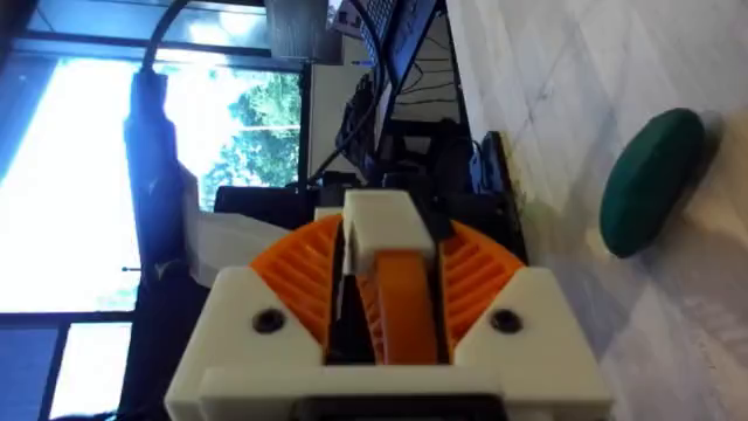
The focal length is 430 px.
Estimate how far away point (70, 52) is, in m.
2.85
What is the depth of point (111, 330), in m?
2.17
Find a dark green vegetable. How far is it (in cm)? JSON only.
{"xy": [652, 177], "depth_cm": 21.8}
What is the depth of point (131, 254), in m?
2.41
